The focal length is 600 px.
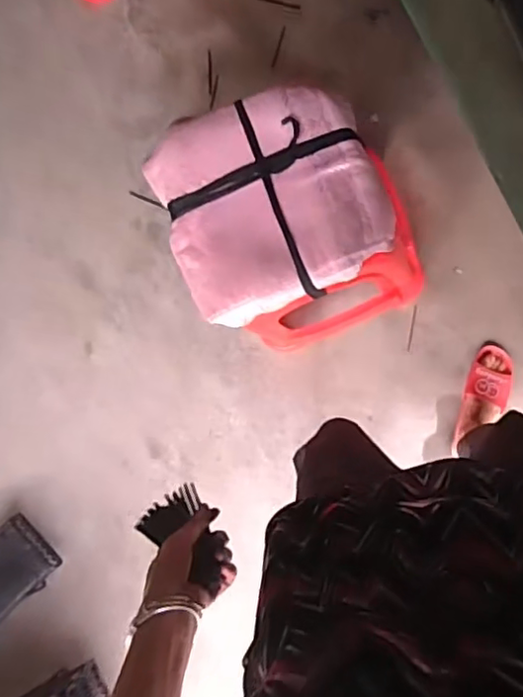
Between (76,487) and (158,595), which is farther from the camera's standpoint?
(76,487)

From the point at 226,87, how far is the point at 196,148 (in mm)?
579

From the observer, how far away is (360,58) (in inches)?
52.57

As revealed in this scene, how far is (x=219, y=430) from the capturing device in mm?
1426

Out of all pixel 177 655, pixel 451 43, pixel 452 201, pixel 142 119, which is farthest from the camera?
pixel 142 119

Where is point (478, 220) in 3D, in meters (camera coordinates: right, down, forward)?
(0.469, -0.276, 1.212)

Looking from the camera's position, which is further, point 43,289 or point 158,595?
point 43,289

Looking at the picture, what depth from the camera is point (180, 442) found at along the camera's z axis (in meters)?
1.439

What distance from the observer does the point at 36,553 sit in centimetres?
144.6

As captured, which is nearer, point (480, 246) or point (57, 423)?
point (480, 246)

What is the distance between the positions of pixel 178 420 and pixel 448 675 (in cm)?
120.6

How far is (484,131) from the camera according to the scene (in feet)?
2.325

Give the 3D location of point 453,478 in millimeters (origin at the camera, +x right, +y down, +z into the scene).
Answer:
(165, 109, 491)

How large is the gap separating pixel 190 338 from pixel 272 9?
2.571 feet

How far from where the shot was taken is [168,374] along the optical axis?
1.424 meters

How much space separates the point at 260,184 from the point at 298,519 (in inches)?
20.90

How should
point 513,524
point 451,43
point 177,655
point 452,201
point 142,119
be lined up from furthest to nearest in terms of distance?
point 142,119, point 452,201, point 451,43, point 177,655, point 513,524

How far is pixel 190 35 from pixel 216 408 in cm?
85.2

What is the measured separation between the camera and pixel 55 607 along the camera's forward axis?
60.08 inches

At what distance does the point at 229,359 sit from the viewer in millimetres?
1399

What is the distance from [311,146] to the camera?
2.898 ft

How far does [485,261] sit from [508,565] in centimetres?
99.5

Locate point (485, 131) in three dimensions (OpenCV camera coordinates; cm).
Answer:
(28.5, -27.5, 70.7)
